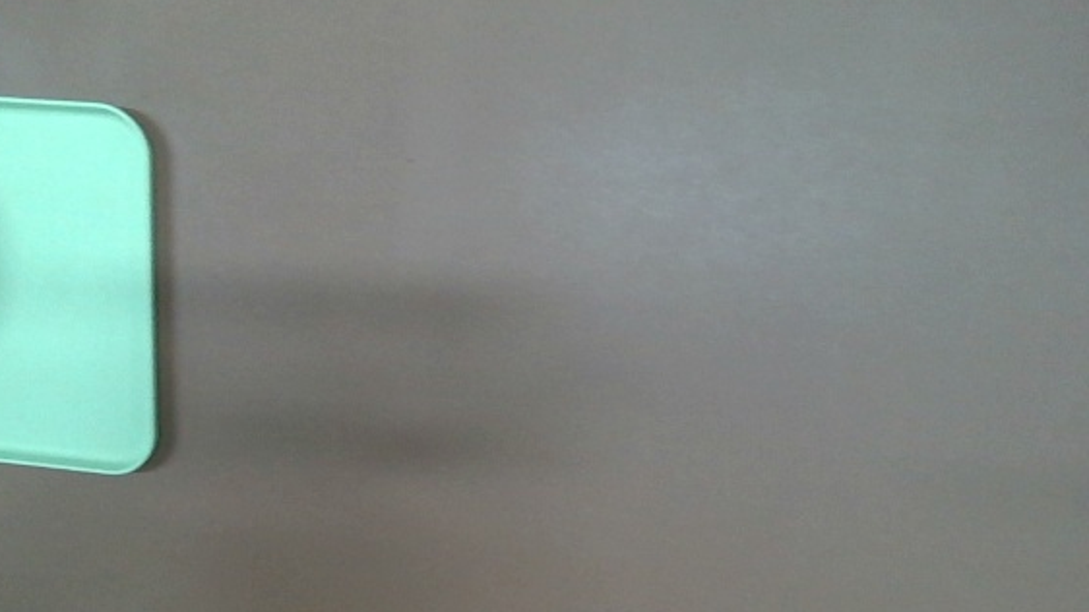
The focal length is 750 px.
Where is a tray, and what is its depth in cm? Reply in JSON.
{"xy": [18, 355], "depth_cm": 55.8}
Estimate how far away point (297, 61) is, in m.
0.492
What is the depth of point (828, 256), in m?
0.479
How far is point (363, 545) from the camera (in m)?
0.561
